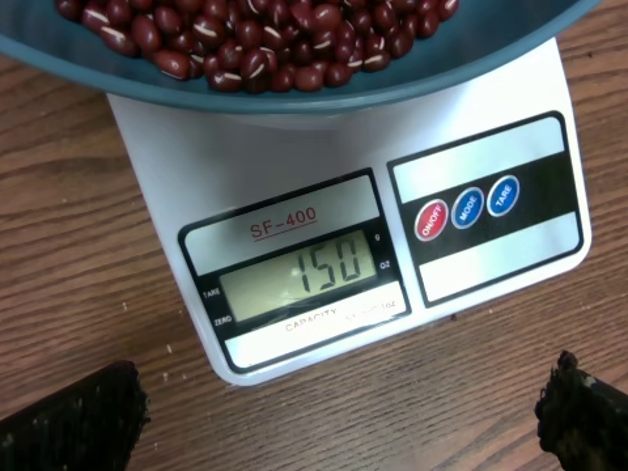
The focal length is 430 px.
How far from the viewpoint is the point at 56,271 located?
0.162 m

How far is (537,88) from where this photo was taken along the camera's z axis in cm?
14.5

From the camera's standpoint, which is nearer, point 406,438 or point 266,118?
point 266,118

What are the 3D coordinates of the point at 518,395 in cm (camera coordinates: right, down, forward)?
(8.9, 6.9, 17.6)

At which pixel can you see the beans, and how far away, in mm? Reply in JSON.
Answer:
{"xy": [259, 32], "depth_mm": 103}

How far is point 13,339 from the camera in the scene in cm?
16.2

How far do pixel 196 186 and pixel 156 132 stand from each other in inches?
0.81

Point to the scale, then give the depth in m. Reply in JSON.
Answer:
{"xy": [482, 283], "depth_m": 0.156}

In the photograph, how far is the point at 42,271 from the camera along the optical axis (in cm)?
16.2

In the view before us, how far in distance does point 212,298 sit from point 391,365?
77mm

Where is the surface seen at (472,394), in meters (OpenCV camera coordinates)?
(0.068, 0.068, 0.174)

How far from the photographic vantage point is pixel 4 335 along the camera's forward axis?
162 mm

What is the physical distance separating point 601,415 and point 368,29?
0.104m

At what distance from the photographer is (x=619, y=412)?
0.069m

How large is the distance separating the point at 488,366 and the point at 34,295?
0.585 feet

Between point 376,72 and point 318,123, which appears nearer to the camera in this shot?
point 376,72

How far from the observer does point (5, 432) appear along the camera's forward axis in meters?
0.067

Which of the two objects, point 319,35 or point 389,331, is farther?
point 389,331

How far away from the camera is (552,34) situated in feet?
0.206
